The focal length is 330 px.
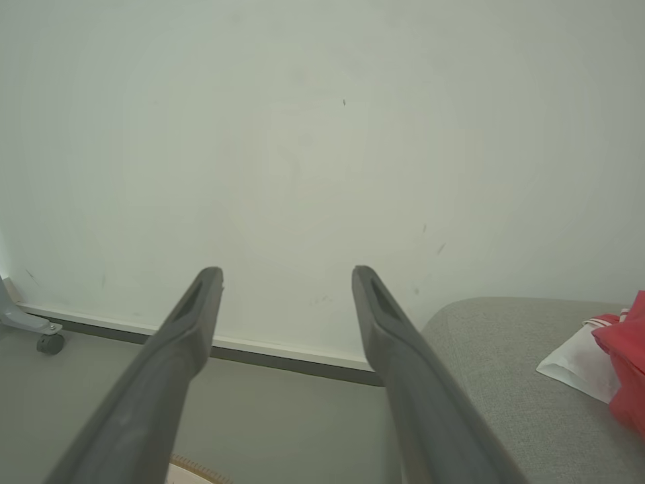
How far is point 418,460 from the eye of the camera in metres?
0.06

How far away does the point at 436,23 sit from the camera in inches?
19.43

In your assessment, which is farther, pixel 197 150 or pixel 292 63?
pixel 197 150

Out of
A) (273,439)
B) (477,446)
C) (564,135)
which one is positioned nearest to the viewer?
(477,446)

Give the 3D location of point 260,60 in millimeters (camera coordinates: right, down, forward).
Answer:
(-104, -300, 553)

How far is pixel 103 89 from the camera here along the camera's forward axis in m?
0.61

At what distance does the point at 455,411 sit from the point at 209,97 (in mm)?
643

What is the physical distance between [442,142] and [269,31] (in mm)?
328

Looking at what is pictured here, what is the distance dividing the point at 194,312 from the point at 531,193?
594 mm

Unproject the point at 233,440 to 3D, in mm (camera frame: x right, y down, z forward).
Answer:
(-176, 392, 600)

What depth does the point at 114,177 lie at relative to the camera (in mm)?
679

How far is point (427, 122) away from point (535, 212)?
229mm

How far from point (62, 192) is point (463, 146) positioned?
0.85m

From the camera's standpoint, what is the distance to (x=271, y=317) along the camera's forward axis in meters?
0.73

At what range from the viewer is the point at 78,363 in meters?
0.77

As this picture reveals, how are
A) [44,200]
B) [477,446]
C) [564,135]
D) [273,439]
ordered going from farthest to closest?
[44,200] → [273,439] → [564,135] → [477,446]

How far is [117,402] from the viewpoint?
0.196ft

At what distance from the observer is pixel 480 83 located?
0.51 meters

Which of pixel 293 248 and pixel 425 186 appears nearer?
pixel 425 186

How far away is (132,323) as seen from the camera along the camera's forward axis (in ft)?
2.71

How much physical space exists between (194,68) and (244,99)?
104 millimetres

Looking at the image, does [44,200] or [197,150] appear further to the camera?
[44,200]

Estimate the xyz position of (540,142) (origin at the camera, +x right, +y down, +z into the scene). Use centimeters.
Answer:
(32.6, -14.9, 51.8)
